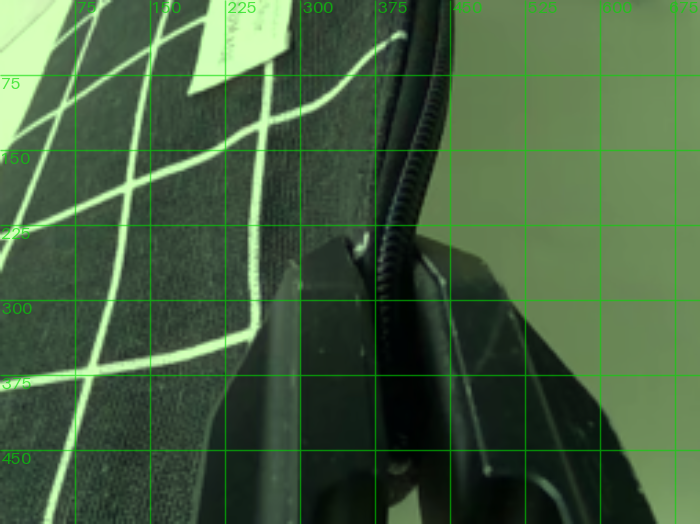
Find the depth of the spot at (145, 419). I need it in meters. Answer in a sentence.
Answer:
Measured from the camera, the spot at (145, 419) is 0.127 metres away.
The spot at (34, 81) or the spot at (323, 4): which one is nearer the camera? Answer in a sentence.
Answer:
Of the spot at (34, 81) and the spot at (323, 4), the lower depth value goes to the spot at (323, 4).
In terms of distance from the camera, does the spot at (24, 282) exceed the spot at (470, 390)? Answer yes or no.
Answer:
Yes
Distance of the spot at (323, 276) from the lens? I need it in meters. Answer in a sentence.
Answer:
The photo places the spot at (323, 276) at a depth of 0.080 metres.
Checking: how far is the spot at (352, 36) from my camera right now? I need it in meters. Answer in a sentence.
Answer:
Measured from the camera, the spot at (352, 36) is 0.141 metres away.
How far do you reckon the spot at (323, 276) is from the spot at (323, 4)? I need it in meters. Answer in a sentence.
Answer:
The actual distance between the spot at (323, 276) and the spot at (323, 4) is close to 0.093 metres.
